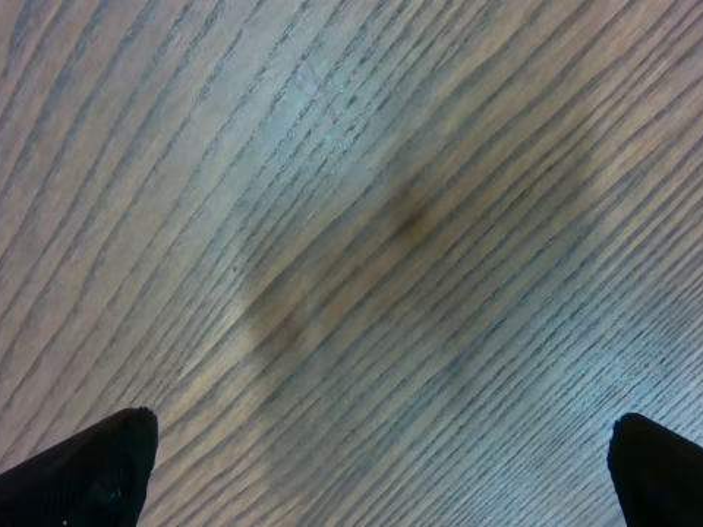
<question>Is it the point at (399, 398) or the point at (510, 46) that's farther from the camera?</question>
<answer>point at (399, 398)</answer>
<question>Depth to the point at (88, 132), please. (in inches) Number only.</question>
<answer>6.7</answer>
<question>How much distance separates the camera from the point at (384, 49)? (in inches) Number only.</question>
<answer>6.1</answer>
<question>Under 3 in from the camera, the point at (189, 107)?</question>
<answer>No</answer>
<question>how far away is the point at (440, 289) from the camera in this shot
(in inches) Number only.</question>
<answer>6.6</answer>
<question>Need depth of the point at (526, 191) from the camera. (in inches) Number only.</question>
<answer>6.3</answer>
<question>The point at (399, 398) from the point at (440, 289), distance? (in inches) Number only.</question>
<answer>1.8</answer>
